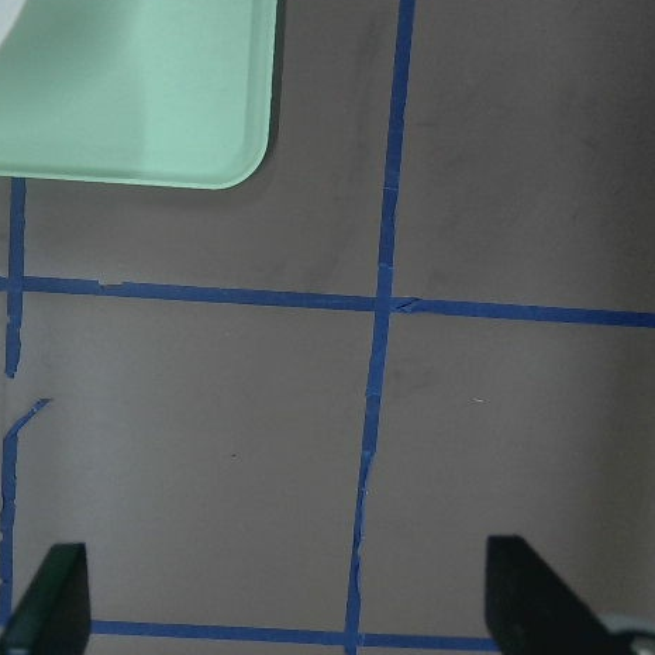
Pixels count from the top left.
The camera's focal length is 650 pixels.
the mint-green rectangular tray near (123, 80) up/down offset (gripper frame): up: 18.1 cm
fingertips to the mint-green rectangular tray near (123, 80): 33.6 cm
